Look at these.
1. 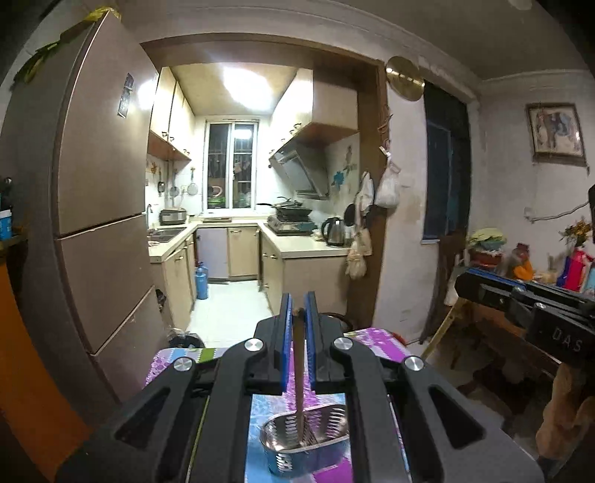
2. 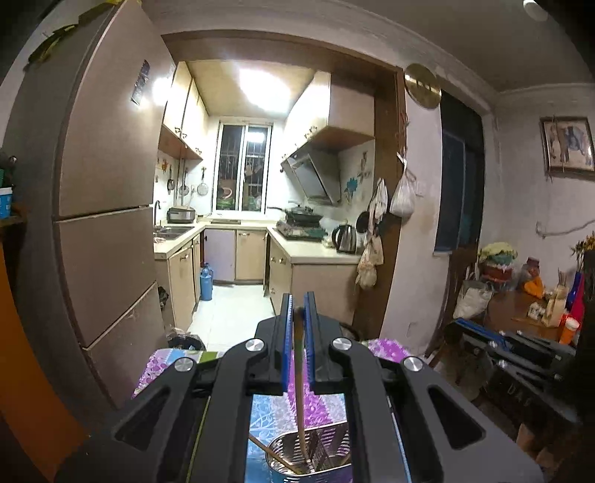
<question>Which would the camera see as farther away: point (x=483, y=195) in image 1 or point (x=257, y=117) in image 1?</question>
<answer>point (x=257, y=117) in image 1</answer>
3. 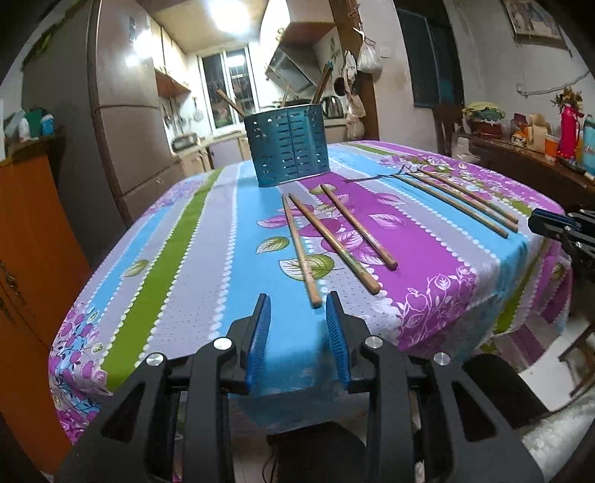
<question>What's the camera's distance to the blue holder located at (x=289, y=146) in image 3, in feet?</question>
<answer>1.3</answer>
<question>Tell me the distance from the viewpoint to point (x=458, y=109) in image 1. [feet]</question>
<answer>4.9</answer>
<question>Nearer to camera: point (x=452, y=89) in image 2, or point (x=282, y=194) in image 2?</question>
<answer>point (x=452, y=89) in image 2</answer>
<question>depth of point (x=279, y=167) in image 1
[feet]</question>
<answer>9.7</answer>
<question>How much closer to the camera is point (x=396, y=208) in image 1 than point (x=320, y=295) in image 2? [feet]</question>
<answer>0.7</answer>
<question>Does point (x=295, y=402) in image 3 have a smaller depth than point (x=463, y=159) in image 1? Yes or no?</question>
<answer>Yes.</answer>
